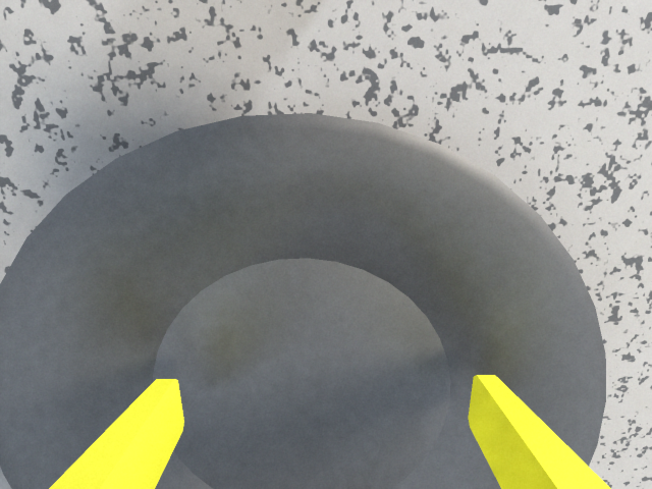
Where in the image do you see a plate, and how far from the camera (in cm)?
[293, 311], 9.5 cm

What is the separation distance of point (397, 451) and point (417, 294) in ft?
0.182

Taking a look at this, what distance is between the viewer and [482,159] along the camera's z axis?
0.089 m

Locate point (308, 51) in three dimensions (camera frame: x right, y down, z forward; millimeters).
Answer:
(-4, -48, 82)

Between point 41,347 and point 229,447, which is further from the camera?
point 229,447

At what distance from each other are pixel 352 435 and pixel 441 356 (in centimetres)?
3.9

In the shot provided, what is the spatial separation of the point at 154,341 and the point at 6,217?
2.07 inches

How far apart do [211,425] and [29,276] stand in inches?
2.58

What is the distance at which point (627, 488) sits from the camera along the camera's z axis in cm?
11.8

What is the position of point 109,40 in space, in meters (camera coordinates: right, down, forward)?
(-0.053, -0.050, 0.081)

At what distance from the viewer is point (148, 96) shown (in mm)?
84

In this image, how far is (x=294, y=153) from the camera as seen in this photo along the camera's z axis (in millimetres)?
72

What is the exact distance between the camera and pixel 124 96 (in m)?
0.084

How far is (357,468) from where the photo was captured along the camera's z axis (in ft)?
0.358

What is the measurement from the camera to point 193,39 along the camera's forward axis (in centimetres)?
8.1

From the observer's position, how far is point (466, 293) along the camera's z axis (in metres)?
0.088

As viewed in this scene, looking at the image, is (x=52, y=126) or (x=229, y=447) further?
(x=229, y=447)
